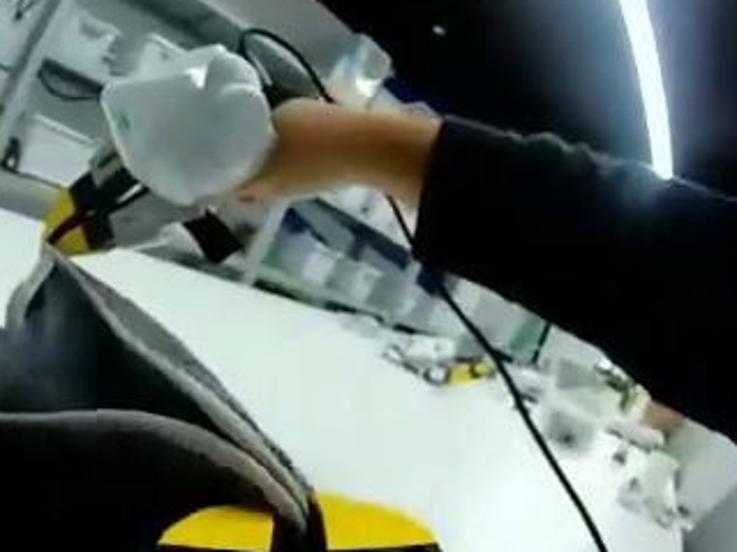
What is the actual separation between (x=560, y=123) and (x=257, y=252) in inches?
113.44

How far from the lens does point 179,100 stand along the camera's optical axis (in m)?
0.20

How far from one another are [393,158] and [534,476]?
1.945 ft

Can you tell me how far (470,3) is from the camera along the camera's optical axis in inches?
111.82

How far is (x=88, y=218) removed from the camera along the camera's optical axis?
10.82 inches

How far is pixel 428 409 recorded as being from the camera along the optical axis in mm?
833

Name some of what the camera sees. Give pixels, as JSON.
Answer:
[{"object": "dark sleeve", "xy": [629, 282]}]

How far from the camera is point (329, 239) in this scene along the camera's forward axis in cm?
387.7

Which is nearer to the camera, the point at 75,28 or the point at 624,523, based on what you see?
the point at 624,523

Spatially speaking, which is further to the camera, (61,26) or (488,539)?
(61,26)

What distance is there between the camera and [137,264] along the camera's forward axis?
915mm

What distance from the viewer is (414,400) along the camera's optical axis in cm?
85.3

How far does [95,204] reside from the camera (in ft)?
0.90

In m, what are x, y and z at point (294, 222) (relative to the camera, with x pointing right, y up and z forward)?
(-0.529, 0.384, 3.503)

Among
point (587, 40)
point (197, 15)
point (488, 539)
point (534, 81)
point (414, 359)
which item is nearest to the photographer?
point (488, 539)

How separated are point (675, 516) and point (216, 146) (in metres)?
0.91

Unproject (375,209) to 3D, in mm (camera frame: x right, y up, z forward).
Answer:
(51, 452, 3309)

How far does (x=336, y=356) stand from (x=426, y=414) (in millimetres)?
221
